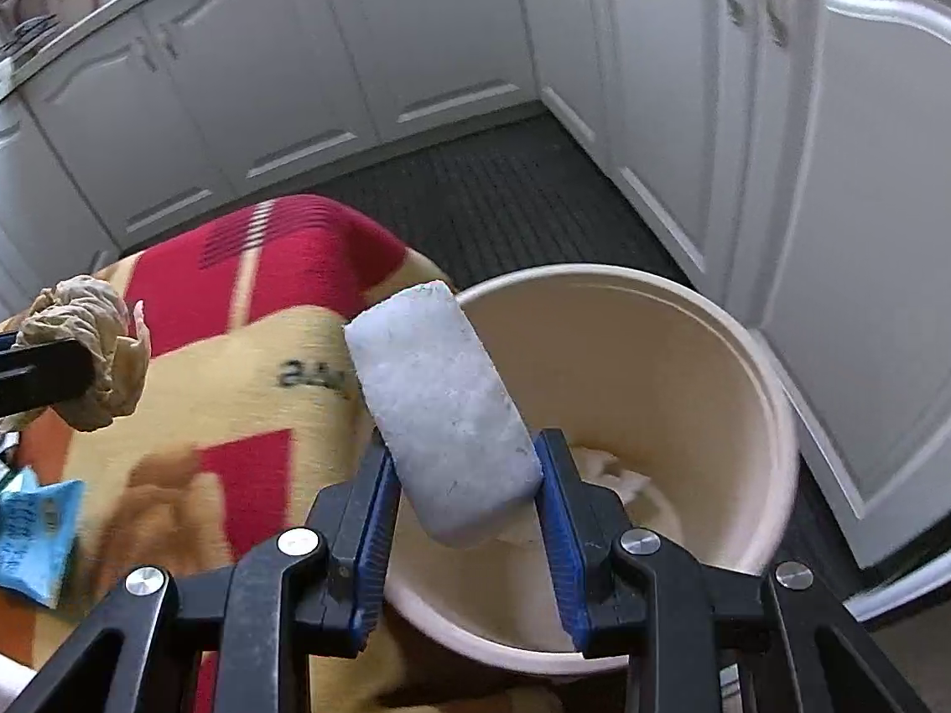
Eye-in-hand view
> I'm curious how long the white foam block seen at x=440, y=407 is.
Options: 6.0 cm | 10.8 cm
6.0 cm
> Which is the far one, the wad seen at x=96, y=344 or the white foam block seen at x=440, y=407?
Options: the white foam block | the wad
the wad
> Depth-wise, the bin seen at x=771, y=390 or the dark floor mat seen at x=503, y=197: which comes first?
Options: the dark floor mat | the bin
the bin
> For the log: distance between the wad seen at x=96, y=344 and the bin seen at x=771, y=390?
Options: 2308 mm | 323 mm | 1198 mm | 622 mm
323 mm
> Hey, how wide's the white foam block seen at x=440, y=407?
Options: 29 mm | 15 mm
29 mm
